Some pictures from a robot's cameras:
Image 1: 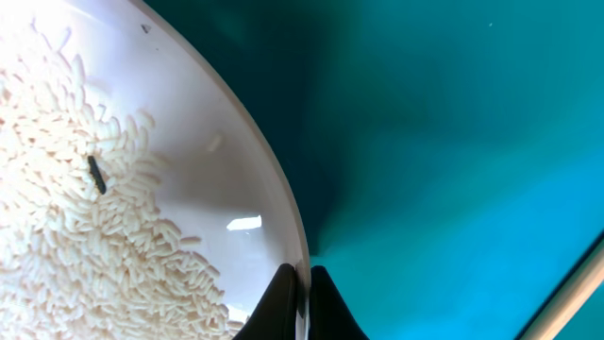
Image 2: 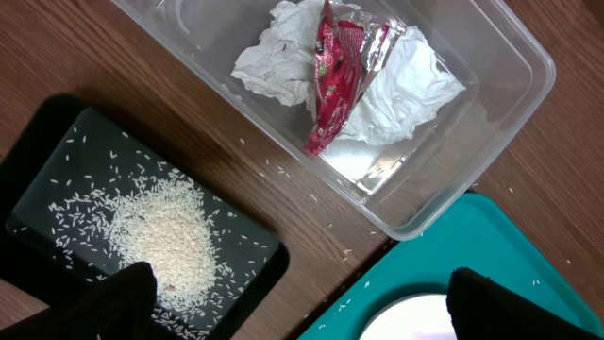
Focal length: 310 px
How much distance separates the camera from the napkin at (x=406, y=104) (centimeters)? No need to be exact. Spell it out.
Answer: thirty-one centimetres
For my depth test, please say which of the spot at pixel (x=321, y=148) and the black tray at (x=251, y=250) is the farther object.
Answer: the black tray at (x=251, y=250)
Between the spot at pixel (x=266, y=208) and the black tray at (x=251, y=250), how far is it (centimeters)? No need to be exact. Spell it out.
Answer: five centimetres
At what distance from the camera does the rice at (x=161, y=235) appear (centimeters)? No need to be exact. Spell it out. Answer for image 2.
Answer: thirty-three centimetres
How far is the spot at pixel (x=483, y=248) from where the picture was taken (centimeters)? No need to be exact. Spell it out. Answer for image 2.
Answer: thirty-seven centimetres
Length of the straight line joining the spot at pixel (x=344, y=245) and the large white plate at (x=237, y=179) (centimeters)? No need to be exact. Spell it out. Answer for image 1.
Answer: four centimetres
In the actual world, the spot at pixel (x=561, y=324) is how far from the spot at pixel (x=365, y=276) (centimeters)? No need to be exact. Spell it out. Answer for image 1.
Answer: seven centimetres
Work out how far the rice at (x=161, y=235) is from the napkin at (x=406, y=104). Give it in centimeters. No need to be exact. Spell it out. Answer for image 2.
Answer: twenty-nine centimetres
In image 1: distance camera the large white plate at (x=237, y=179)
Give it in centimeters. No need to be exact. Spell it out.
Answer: nine centimetres
